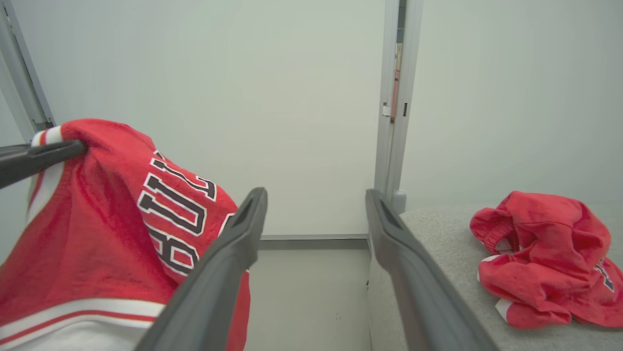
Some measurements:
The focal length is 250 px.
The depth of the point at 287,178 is 75.5 centimeters.
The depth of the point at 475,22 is 58.0 centimeters.
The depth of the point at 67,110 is 67.8 centimeters.
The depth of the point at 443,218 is 43.0 centimeters.
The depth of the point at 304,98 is 66.3 centimeters.
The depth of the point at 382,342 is 36.6 centimeters.
